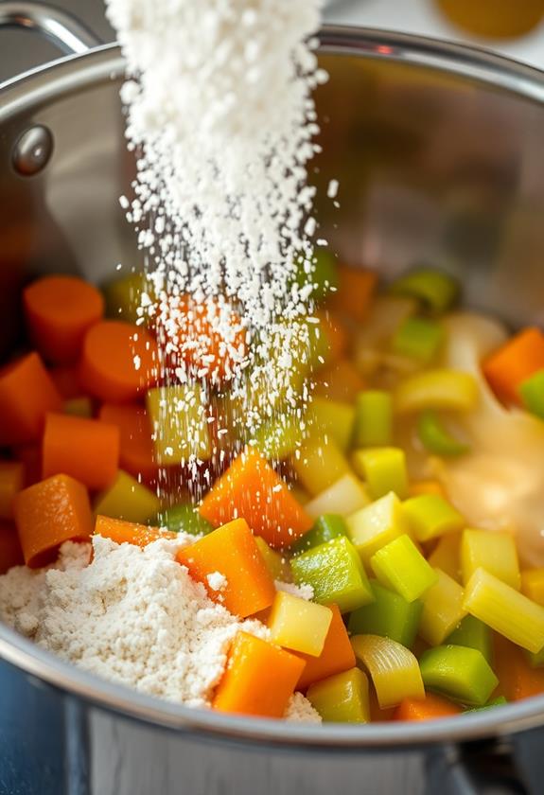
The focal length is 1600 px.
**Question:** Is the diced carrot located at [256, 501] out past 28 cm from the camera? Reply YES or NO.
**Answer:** YES

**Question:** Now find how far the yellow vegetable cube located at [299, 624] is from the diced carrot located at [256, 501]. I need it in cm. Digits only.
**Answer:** 4.7

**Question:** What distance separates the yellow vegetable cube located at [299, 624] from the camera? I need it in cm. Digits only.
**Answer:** 34.8

